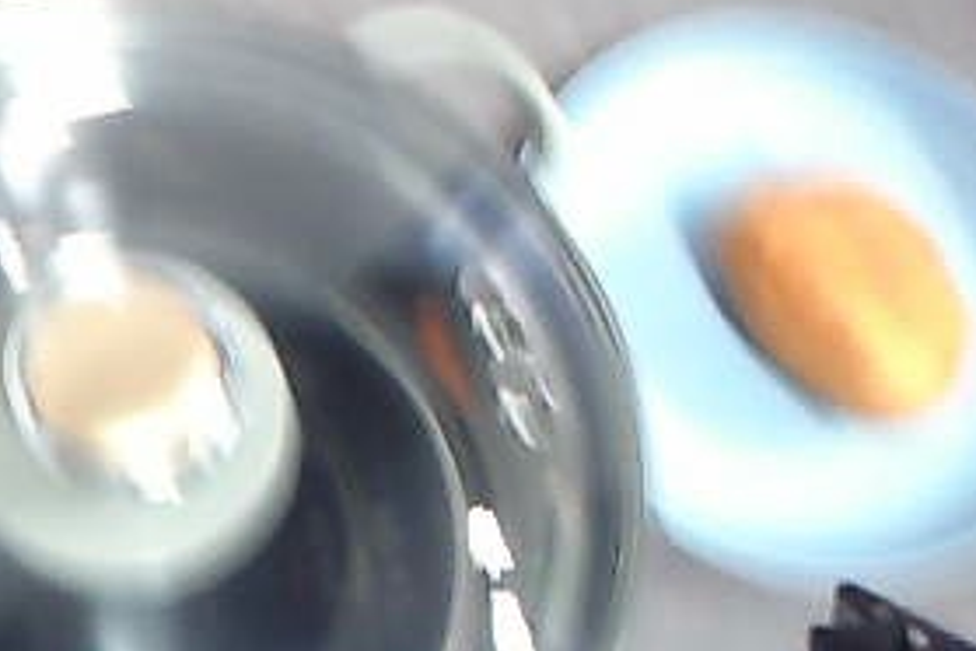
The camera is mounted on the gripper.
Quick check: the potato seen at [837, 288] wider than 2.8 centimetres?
yes

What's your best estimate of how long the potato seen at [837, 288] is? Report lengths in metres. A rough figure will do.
0.09

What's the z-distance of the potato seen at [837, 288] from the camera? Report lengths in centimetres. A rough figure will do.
50

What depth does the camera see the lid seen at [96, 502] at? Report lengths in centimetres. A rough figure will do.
32

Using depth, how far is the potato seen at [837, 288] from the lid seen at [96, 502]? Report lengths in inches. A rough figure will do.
11

